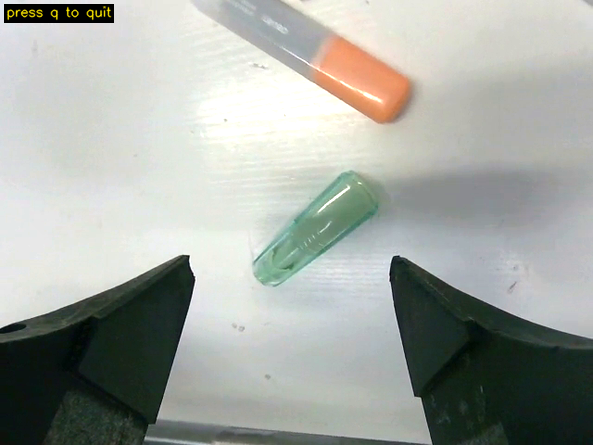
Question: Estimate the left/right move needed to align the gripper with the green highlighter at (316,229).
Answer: right: 1.2cm

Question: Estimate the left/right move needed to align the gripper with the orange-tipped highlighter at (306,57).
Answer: right: 0.6cm

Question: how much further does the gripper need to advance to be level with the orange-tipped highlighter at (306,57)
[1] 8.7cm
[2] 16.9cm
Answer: 1

